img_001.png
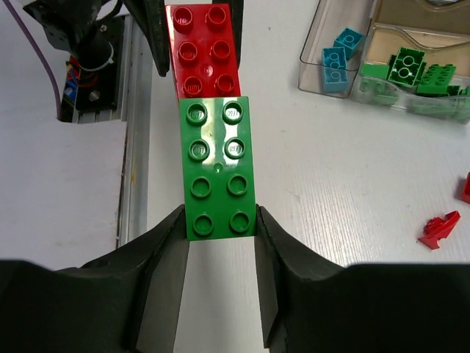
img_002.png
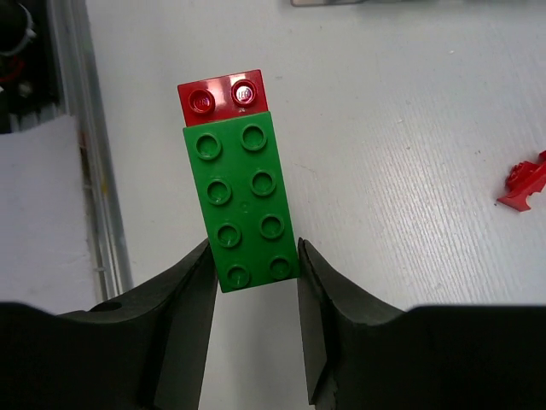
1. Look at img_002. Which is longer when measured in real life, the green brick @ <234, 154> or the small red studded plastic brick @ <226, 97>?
green brick
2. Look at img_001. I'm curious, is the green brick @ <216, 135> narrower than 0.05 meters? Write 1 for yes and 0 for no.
1
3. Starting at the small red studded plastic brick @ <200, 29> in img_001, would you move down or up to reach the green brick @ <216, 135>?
down
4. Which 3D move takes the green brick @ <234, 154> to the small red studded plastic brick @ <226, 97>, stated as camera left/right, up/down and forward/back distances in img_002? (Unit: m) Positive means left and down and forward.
(0.003, -0.021, 0.003)
